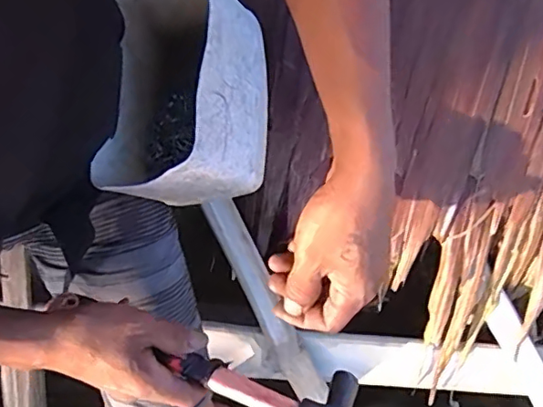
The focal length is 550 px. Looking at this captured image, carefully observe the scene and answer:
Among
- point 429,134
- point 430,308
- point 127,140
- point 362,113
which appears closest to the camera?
point 362,113

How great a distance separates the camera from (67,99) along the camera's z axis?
14.13 inches

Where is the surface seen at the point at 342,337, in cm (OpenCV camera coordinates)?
(9.4, 17.8, 73.6)

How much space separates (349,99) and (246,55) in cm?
17.3

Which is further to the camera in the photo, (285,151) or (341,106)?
(285,151)

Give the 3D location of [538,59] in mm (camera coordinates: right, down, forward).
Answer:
(273, -147, 591)

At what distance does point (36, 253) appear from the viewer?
529 mm

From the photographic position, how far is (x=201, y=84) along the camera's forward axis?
0.438 m

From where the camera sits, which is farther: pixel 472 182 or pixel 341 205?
pixel 472 182

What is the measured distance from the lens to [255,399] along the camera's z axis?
426mm

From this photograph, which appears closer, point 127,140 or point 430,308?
point 127,140

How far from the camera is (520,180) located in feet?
2.105

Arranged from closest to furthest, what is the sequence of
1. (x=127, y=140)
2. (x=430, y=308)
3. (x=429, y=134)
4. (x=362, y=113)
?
(x=362, y=113), (x=127, y=140), (x=429, y=134), (x=430, y=308)

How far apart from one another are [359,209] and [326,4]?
0.413 ft

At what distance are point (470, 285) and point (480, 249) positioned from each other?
0.169 ft

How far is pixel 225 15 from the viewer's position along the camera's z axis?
18.45 inches

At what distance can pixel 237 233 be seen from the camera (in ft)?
2.174

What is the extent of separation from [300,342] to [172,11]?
429 millimetres

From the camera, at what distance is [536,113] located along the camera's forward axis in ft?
2.015

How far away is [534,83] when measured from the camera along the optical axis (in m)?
0.601

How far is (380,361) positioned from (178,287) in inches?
13.30

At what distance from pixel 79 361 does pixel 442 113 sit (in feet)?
1.438

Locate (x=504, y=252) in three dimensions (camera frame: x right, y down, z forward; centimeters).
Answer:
(28.0, 5.9, 68.8)
